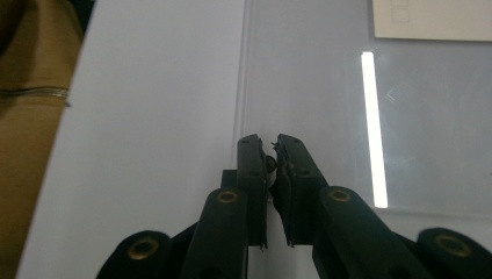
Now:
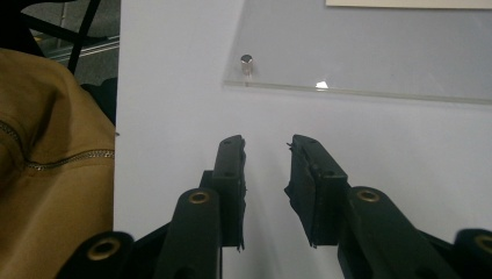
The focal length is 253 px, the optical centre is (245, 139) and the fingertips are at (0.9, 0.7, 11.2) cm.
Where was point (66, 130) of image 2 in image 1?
[30, 54]
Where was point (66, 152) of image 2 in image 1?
[25, 82]
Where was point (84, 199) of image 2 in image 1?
[31, 144]
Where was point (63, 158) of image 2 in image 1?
[20, 88]
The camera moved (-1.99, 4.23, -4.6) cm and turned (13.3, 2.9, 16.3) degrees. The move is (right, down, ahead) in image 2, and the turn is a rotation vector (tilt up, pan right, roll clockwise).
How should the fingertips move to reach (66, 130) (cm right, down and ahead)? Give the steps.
Match in image 1: (30, 54)
Lens distortion: small
Without the rotation = (30, 54) rotated by (-13.3, -2.9, -16.3) degrees = (5, 178)
Shift in x = 5 - 66 = -61 px
Pixels from centre = 5 - 245 = -240 px
Depth = (focal length * move right - pixels from centre * move ahead) / shift = (253 * (-1.99) - (-240) * (-4.6)) / (-61) = (-503.47 - 1104) / (-61) = -1607.47 / (-61) = 26.4 cm
Right of the camera ~ -18.8 cm
Down from the camera ~ -0.9 cm
From the fingertips = (right, down, depth) - fingertips = (-18.8, -0.9, 26.4) - (0.9, 0.7, 11.2) = (-19.7, -1.6, 15.2) cm
Between the fingers? no
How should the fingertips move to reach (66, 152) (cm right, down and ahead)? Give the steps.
Match in image 1: (25, 82)
Lens distortion: small
Without the rotation = (25, 82) rotated by (-13.3, -2.9, -16.3) degrees = (2, 208)
Shift in x = 2 - 66 = -64 px
Pixels from centre = 2 - 245 = -243 px
Depth = (focal length * move right - pixels from centre * move ahead) / shift = (253 * (-1.99) - (-243) * (-4.6)) / (-64) = (-503.47 - 1117.8) / (-64) = -1621.27 / (-64) = 25.3 cm
Right of the camera ~ -18.1 cm
Down from the camera ~ 1.4 cm
From the fingertips = (right, down, depth) - fingertips = (-18.1, 1.4, 25.3) - (0.9, 0.7, 11.2) = (-19.0, 0.7, 14.1) cm
Between the fingers? no
